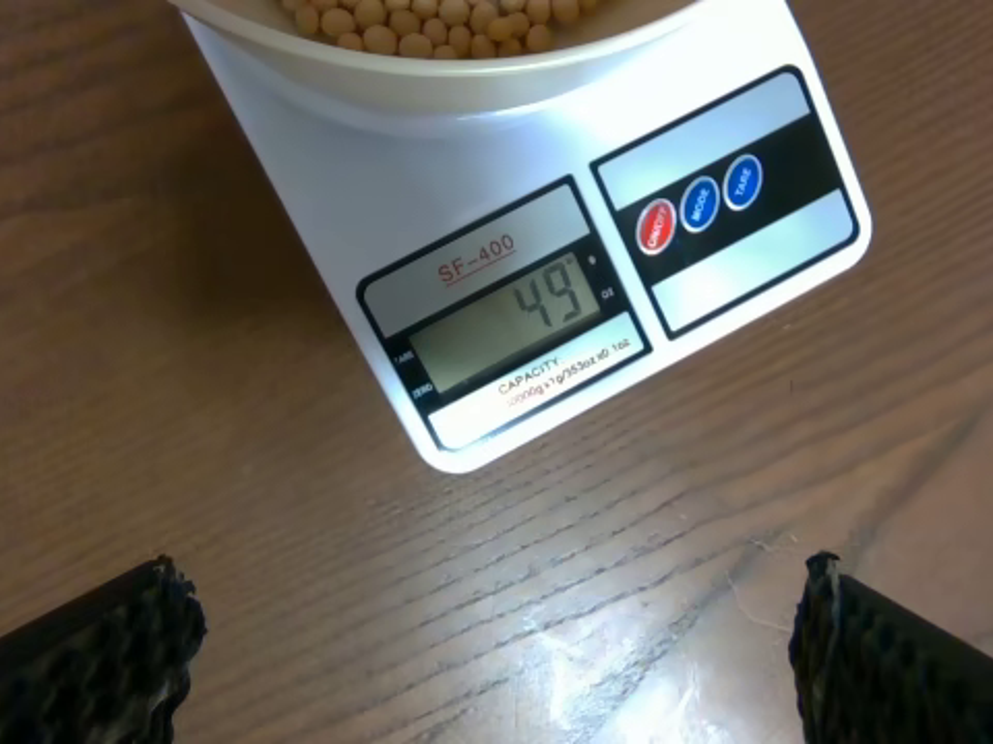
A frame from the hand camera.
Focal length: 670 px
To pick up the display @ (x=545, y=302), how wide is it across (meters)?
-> 0.019 m
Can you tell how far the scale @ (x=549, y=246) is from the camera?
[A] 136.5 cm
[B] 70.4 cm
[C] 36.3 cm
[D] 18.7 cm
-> D
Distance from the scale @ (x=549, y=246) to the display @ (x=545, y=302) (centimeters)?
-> 1.5 cm
